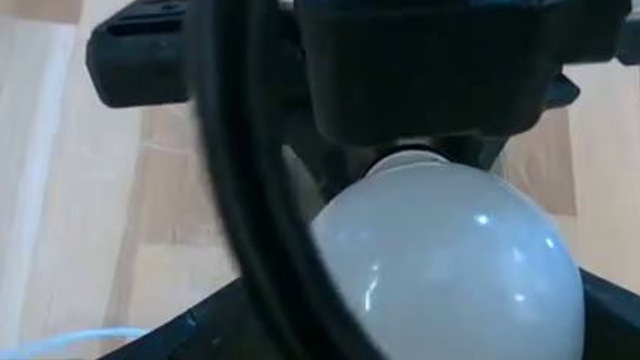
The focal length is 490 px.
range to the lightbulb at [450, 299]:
7.6 cm
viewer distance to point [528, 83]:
8.0 cm
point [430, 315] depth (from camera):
7.6 cm
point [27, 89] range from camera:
24.0 cm
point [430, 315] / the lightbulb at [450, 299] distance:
0.4 cm
